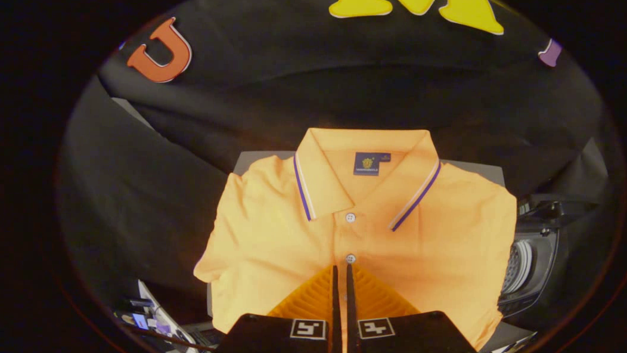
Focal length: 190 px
Q1. Depth to point (504, 203), please. In cm, please. Leave out the unit.
A1. 12.5

Q2. how far is point (432, 313) from point (328, 170) in real life
In cm, please. Leave out the unit.
A2. 17.5

Q3. Estimate the camera's range to the folded orange polo shirt at pixel (290, 242). In cm, please. Leave out the unit.
A3. 18.8

Q4. I'm wondering how far point (297, 271) is from the folded orange polo shirt at pixel (290, 242). In cm, please. Leave out the unit.
A4. 3.5

Q5. Which is the more distant of point (297, 257) and point (449, 100)?
A5. point (449, 100)

Q6. i need the depth for point (432, 313)
In cm, please. Leave out the unit.
A6. 5.2

Q7. Looking at this photo, what's the depth of point (266, 287)? In cm, please. Leave out the unit.
A7. 16.7

Q8. Please give distance of point (266, 287) from point (504, 203). In cm, please. Leave out the unit.
A8. 28.0

